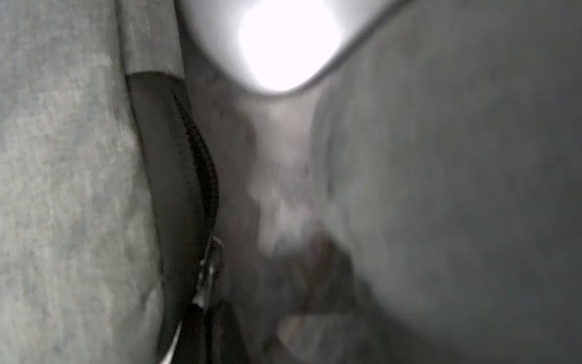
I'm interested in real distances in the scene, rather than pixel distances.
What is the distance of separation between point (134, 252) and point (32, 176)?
0.025 m

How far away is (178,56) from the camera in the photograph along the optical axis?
81mm

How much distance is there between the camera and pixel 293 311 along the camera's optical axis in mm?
98

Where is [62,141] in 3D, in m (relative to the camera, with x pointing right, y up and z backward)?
(-0.045, 0.007, -0.064)

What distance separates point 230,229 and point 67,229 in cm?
4.2

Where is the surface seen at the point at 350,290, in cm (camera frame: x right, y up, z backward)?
(1.3, -2.3, -9.6)

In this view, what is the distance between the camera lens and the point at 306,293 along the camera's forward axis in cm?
9.7

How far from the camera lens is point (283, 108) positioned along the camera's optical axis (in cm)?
9.3

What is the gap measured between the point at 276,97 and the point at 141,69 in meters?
0.035

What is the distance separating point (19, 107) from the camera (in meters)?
0.062

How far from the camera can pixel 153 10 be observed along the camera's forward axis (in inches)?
2.87

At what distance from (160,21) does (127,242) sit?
4.6 cm

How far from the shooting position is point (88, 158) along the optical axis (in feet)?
0.218

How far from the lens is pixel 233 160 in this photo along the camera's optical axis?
0.096 metres

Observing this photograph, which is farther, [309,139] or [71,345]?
[309,139]

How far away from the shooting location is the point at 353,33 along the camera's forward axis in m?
0.077

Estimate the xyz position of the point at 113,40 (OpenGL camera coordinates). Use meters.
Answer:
(-0.037, 0.027, -0.066)

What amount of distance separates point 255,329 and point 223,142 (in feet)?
0.149

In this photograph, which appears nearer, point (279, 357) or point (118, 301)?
point (118, 301)

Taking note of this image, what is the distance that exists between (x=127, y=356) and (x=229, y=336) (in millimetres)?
22
